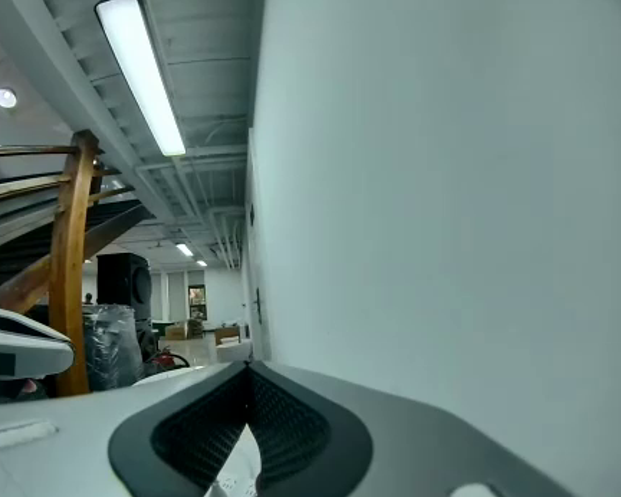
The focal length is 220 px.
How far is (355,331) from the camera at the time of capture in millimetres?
327

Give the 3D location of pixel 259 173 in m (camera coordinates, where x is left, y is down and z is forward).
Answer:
(0.269, -0.422, 1.154)

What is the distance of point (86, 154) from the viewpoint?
0.889 metres

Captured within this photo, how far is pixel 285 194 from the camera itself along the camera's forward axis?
2.209 feet

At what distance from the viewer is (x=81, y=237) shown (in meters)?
0.859

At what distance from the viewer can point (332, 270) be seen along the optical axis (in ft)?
1.309

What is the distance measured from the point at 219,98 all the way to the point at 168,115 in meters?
0.467

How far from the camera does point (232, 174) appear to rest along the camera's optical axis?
2.080m

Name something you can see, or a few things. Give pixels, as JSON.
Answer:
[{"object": "power strip", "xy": [229, 494]}]

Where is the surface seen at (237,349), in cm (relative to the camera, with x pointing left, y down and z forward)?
(118.4, 176.1, 338.1)

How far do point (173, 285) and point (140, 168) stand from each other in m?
2.989

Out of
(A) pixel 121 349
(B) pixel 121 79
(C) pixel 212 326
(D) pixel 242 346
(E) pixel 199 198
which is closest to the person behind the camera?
(B) pixel 121 79

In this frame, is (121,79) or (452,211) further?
(121,79)

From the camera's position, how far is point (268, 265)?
3.632 feet

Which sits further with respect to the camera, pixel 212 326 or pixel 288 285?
pixel 212 326

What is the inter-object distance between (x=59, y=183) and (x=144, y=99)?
71.9 cm

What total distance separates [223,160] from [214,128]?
0.284m

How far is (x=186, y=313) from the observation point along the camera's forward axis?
3.707m
